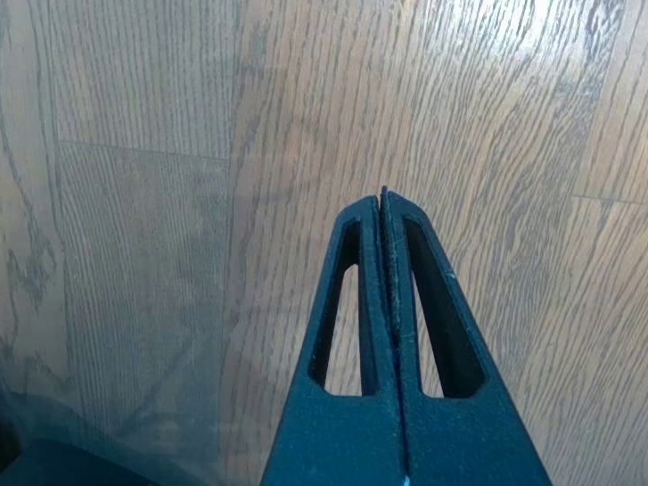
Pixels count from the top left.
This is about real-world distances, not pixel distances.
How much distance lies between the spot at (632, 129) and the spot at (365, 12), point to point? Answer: Around 0.213 m.
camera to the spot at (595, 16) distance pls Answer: It's about 0.381 m away.
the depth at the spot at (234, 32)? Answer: 0.388 m from the camera.
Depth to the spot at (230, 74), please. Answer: I'd estimate 0.398 m.
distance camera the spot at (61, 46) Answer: Roughly 0.394 m from the viewpoint.
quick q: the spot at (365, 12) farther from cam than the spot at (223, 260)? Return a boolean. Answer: false
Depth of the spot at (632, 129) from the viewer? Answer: I'd say 0.410 m.
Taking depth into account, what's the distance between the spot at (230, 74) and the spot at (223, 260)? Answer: That's roughly 0.143 m.
